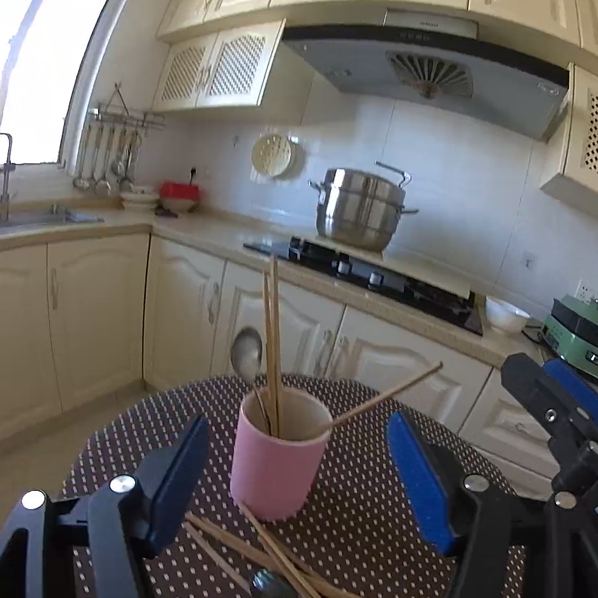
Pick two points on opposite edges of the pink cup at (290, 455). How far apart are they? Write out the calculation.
Actual size ≈ 7.5 cm
Opposite edges: (235, 446), (320, 461)
Size in the image = √((320 - 235)² + (461 - 446)²) = 86 px
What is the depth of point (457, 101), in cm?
90.7
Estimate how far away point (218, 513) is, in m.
0.28
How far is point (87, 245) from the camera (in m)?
0.91
